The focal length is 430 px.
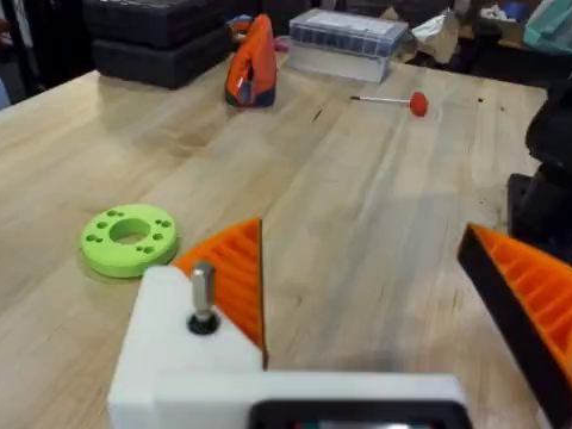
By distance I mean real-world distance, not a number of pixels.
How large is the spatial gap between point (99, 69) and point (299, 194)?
47.9cm

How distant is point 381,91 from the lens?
2.598 ft

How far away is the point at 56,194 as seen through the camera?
1.527 ft

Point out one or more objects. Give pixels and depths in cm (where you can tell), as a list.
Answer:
- red-handled rod (412, 103): 72.0 cm
- metal screw (200, 299)
- white holder (180, 359)
- lime-green disc (129, 240): 41.3 cm

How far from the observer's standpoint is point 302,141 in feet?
2.010

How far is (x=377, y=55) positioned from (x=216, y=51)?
29.4cm

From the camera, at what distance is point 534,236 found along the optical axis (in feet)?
1.515

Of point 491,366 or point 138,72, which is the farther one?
point 138,72

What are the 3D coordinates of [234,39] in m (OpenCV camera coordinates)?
(-0.107, -0.357, 0.886)

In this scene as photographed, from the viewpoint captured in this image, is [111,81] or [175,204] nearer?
[175,204]

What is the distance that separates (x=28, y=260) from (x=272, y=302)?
8.93 inches

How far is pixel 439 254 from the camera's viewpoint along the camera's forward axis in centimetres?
44.2

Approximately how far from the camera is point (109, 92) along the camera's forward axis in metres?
0.697

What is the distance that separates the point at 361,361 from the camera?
0.333 metres

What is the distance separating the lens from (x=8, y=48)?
7.225ft

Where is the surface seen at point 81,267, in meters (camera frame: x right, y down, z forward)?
(-0.185, 0.048, 0.382)

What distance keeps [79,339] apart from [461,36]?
1.730 metres

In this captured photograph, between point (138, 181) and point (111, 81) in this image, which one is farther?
point (111, 81)
